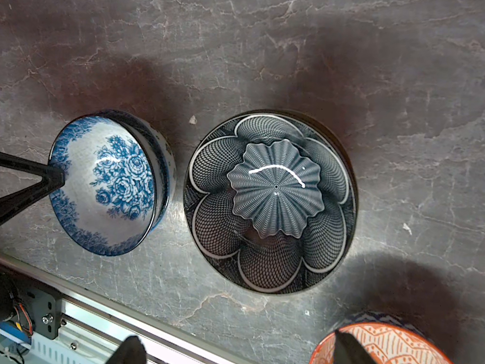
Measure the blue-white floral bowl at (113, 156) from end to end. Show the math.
Actual span ≈ 12.8 cm
Edge pixels: (109, 110), (113, 255)
Span in the image = √((113 - 109)² + (255 - 110)²) = 145 px
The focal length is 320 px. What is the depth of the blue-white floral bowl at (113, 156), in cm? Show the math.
Distance = focal length · actual span / span in the image = 320 · 12.8 / 145 = 28.2 cm
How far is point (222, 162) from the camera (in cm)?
24.1
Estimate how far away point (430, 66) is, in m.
0.254
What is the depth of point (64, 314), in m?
0.453
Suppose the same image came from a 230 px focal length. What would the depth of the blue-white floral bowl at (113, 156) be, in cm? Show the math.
Distance = focal length · actual span / span in the image = 230 · 12.8 / 145 = 20.3 cm
